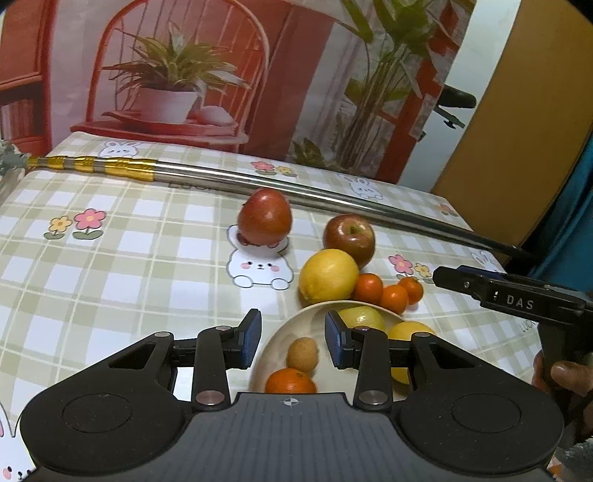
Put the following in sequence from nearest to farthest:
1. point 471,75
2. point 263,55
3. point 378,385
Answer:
point 378,385 → point 263,55 → point 471,75

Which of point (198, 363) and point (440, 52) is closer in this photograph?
point (198, 363)

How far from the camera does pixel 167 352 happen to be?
0.080 meters

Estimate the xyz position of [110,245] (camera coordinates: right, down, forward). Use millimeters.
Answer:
(-180, -5, 235)

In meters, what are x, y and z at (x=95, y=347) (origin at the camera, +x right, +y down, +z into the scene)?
(-0.149, 0.075, 0.163)

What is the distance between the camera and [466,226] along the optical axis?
562 mm

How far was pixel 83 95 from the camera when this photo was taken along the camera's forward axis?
1.371ft

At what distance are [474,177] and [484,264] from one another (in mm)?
272

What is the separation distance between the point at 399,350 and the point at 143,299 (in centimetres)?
20.4

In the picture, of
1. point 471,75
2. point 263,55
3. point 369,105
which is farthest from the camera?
point 471,75

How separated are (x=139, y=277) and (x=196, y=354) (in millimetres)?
179

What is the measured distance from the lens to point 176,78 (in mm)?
476

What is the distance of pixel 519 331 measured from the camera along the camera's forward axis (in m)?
0.332

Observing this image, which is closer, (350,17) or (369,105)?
(350,17)

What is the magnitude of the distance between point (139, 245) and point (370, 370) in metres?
0.252

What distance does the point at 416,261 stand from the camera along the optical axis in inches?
14.80

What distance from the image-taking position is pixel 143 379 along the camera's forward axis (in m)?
0.062

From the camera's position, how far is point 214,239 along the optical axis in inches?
11.40

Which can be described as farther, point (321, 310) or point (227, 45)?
point (227, 45)

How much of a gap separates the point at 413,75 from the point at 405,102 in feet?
0.286

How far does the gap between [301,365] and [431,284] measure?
0.823 ft

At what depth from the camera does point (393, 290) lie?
266 mm

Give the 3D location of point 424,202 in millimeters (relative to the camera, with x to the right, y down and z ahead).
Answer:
(310, -109, 570)
